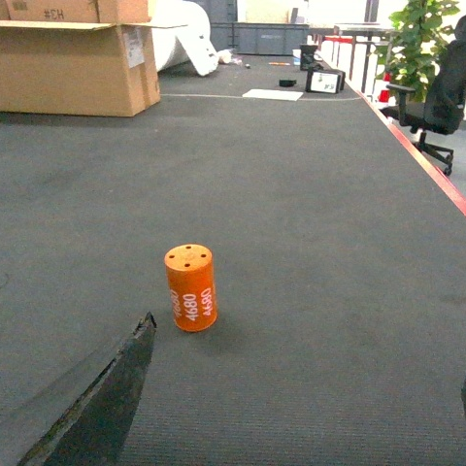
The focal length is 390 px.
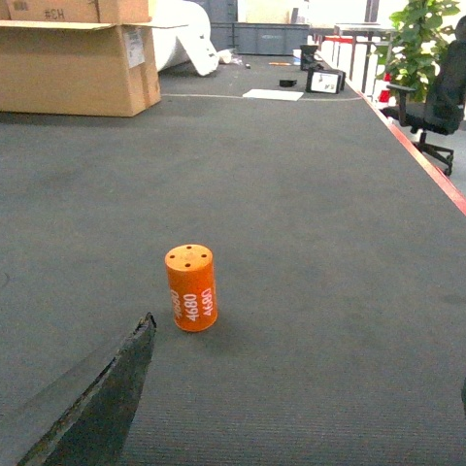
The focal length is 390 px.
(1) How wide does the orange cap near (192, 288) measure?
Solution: 4.4 centimetres.
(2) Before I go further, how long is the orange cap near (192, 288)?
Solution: 9.0 centimetres.
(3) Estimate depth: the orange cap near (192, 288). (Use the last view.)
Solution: 37.2 centimetres.
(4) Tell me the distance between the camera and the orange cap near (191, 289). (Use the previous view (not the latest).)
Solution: 37.3 centimetres.
